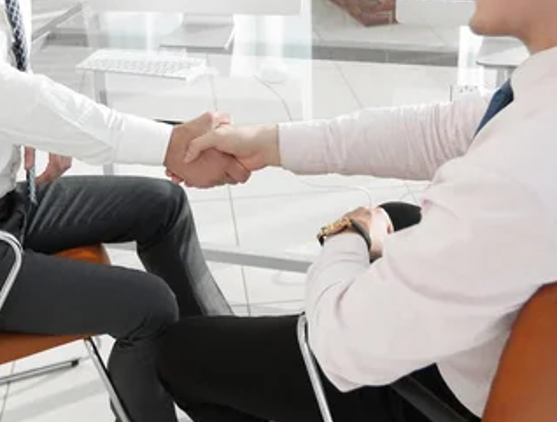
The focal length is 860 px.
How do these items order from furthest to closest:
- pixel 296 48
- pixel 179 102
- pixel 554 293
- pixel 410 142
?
pixel 296 48 > pixel 179 102 > pixel 410 142 > pixel 554 293

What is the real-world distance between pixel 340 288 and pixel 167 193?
2.93 ft

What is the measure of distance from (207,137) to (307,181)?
1.54 m

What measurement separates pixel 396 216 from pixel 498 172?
66 centimetres

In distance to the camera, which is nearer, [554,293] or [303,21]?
[554,293]

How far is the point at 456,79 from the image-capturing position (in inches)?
86.7

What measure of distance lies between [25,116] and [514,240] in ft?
3.37

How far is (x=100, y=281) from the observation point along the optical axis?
5.11 ft

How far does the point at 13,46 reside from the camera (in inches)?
68.7

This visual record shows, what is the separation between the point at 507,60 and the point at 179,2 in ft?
3.21

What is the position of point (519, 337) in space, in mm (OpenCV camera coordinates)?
(234, 122, 843)

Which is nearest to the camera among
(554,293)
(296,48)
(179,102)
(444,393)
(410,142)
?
(554,293)

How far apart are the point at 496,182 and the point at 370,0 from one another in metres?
2.02

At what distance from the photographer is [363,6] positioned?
273 centimetres

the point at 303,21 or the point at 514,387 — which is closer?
the point at 514,387

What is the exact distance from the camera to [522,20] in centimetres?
99

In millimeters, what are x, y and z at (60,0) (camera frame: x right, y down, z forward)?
(-781, -752, 3033)

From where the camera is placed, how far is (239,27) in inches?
104

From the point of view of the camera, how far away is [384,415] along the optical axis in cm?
119

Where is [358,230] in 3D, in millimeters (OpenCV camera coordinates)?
(106, 25, 1145)

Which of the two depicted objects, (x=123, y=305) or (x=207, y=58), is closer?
(x=123, y=305)

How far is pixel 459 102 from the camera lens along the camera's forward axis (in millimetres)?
1503

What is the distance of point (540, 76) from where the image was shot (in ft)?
3.14
